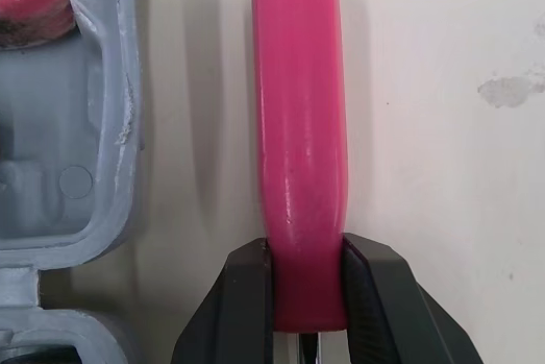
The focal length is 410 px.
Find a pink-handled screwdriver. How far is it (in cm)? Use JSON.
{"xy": [299, 115], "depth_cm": 8.9}
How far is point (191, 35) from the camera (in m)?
0.106
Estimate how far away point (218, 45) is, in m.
0.108
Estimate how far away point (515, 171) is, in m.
0.106
